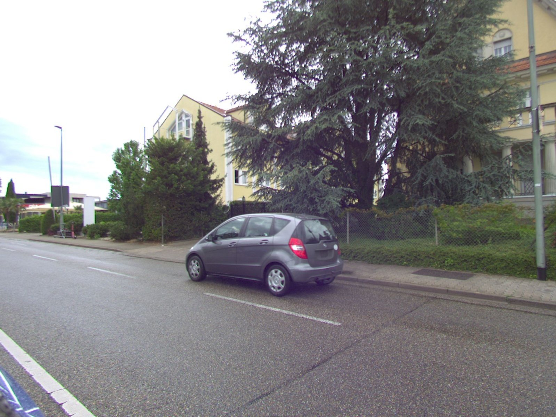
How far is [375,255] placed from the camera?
22.1ft

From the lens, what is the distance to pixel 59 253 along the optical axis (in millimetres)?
16229

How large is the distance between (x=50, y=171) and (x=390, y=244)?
3255 centimetres

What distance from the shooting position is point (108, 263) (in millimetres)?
12024

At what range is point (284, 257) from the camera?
21.0 feet

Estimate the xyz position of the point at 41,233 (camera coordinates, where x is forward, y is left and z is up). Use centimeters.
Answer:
(3150, 2145, -218)

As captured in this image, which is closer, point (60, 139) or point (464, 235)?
point (464, 235)

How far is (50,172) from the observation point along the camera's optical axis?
104 feet

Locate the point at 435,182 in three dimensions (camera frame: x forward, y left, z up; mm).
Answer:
(11759, -5368, 862)

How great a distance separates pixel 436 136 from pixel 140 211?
15.4 metres

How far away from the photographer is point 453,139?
1240cm

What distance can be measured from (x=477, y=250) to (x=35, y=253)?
705 inches

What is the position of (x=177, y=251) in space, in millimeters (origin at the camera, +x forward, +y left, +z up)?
(16051, 4660, -1921)

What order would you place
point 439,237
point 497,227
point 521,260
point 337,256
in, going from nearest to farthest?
point 337,256
point 521,260
point 497,227
point 439,237

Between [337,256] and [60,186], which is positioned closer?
[337,256]

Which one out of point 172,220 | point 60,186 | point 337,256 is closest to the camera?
point 337,256

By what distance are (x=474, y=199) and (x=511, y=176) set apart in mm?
1376

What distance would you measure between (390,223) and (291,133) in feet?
15.7

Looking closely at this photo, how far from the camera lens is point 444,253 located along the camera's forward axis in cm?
898

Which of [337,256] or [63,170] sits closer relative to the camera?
[337,256]

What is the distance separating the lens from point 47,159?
3148cm

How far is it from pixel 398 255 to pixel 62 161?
2868 cm

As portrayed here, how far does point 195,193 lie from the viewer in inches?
801
